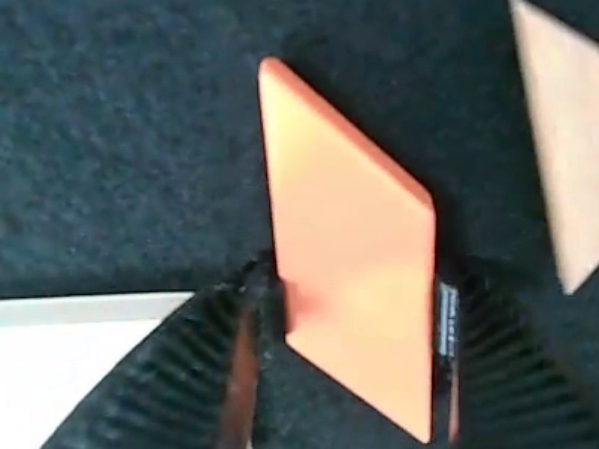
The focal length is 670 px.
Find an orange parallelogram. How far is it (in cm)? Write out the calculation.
Pixel: (341, 239)
Endpoints: (275, 257), (435, 240)
Span in pixels = √((435 − 275)² + (257 − 240)²) = 161 px
Actual span ≈ 2.8 cm
Depth = focal length × actual span / span in pixels = 670 × 2.8 / 161 = 11.7 cm
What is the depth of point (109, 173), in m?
0.11
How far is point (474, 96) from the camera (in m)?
0.10
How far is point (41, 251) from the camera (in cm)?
11.9
